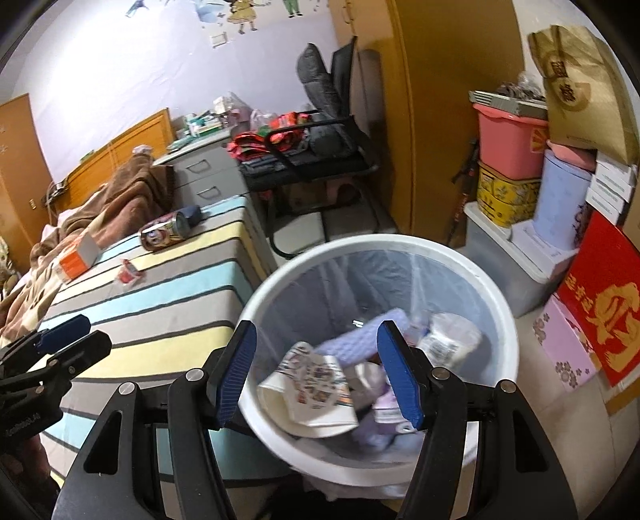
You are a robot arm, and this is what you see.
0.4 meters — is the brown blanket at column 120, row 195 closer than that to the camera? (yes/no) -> no
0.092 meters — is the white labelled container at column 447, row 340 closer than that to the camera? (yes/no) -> no
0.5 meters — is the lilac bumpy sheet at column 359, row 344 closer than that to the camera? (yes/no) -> yes
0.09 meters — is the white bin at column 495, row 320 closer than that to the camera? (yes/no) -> no
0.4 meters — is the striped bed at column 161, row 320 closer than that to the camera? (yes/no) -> yes
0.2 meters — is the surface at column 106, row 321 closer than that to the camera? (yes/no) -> no
